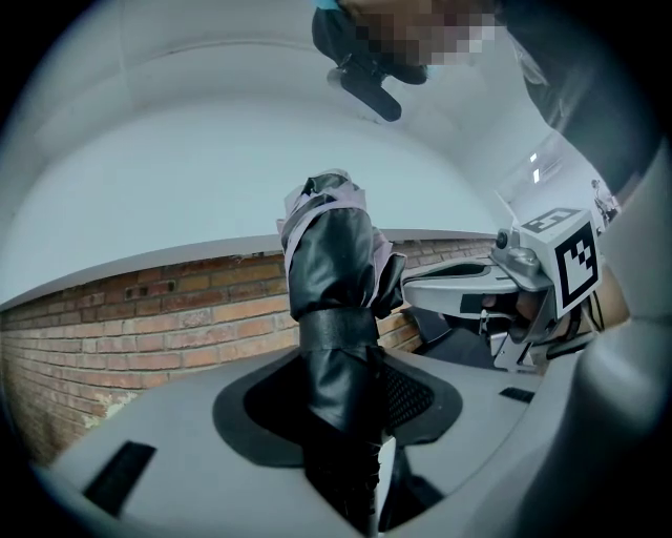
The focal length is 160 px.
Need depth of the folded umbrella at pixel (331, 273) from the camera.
9cm.
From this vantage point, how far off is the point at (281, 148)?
60cm.
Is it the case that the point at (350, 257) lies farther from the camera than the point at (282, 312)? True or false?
False.
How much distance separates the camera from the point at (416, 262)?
80cm.
